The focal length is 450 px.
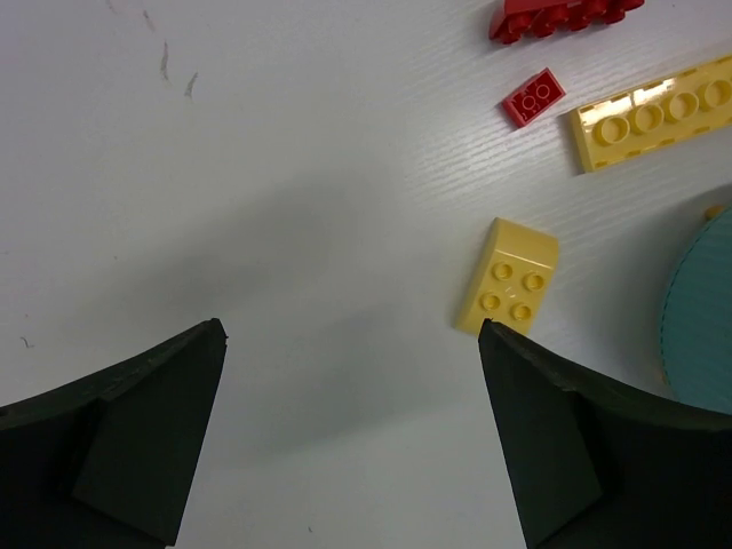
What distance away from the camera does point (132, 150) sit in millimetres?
234

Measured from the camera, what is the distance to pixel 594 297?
23.6 centimetres

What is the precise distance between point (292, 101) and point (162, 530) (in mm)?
191

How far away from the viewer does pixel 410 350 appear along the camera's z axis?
0.25 metres

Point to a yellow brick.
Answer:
(506, 278)

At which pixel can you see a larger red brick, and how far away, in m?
(561,17), 0.190 m

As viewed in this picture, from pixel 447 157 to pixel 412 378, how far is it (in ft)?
0.39

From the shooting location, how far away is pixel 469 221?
23.2 cm

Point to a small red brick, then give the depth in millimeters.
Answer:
(534, 96), 214 millimeters

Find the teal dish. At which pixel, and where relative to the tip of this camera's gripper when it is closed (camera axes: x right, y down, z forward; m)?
(700, 310), offset (0.145, -0.004, 0.036)

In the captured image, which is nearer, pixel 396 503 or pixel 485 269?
pixel 485 269

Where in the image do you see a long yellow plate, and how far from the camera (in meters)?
(652, 112), 0.210 meters

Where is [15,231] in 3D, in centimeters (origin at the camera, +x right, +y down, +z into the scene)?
(-19.6, -2.4, 24.5)

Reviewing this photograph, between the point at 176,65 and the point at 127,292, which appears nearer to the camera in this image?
the point at 176,65

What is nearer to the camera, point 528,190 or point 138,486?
point 138,486

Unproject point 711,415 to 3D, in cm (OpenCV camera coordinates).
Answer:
(5.4, 2.2, 7.0)

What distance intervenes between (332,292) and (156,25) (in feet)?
0.53

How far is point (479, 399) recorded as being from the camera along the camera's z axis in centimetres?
24.9

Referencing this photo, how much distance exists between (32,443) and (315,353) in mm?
185

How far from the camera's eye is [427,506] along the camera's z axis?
263 millimetres

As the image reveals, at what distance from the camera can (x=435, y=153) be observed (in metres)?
0.23

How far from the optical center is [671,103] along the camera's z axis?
0.21 m
